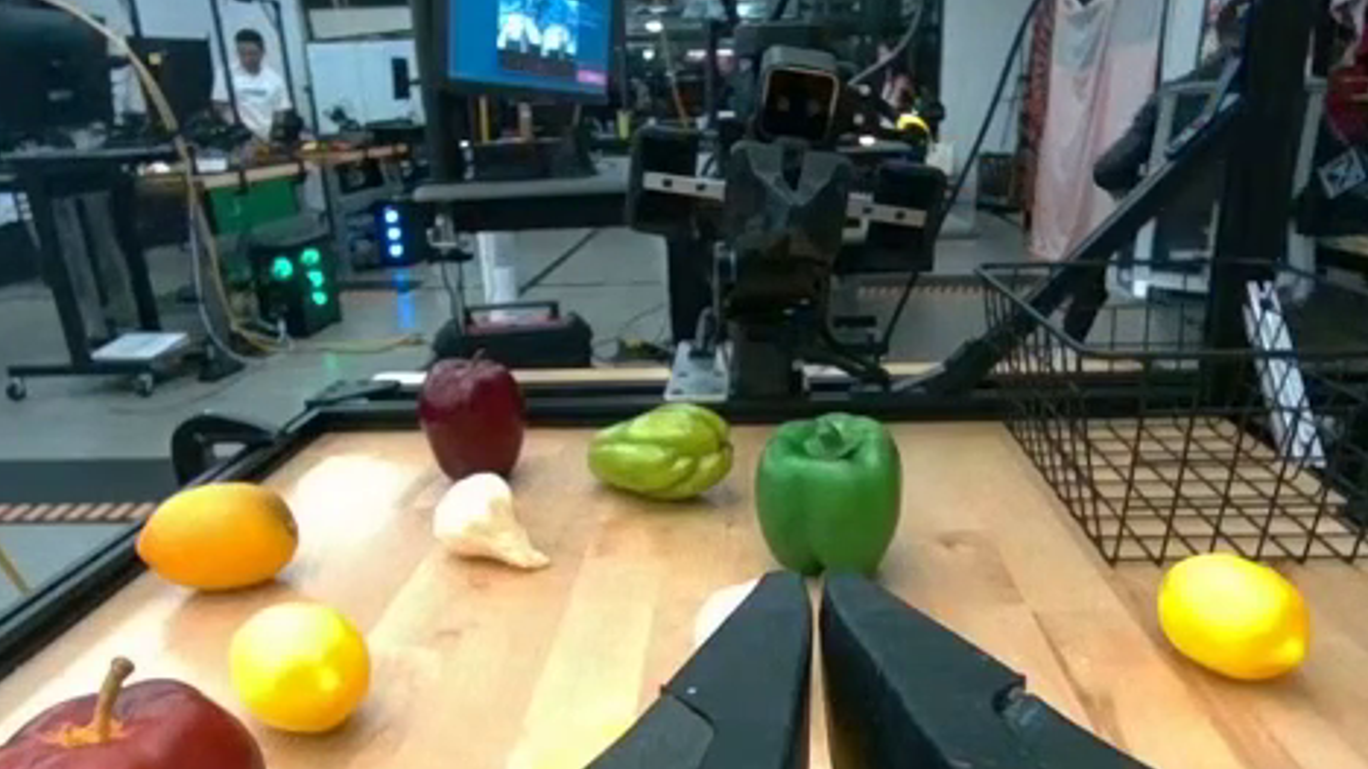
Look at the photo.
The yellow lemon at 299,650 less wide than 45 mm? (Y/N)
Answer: N
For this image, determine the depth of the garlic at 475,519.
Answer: 530 mm
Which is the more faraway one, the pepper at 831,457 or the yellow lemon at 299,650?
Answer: the pepper
